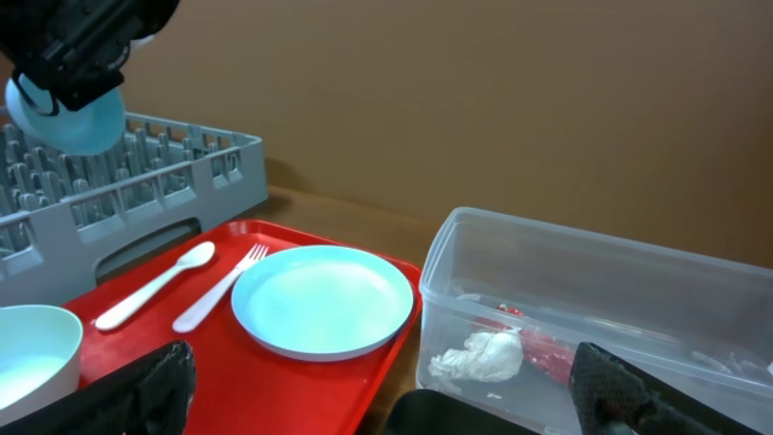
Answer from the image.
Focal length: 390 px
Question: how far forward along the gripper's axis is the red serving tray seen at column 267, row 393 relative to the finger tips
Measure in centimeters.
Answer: 15.0cm

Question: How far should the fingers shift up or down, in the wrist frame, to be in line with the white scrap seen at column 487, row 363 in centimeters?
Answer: down by 14.1cm

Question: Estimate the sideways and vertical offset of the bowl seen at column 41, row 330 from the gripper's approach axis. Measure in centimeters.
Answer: left by 26.7cm and down by 13.6cm

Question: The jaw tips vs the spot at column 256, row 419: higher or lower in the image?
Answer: higher

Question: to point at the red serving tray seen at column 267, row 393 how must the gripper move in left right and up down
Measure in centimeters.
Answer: left by 9.2cm and down by 18.4cm

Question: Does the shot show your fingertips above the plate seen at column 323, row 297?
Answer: no

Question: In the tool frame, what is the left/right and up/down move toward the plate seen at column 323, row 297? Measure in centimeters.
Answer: left by 6.6cm and down by 18.4cm

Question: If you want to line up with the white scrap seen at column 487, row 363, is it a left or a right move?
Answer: right

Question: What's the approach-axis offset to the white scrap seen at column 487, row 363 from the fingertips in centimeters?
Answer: 14.0cm

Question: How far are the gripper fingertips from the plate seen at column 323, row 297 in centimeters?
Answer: 33.7cm

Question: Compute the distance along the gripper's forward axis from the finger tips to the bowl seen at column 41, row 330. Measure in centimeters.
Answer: 16.5cm

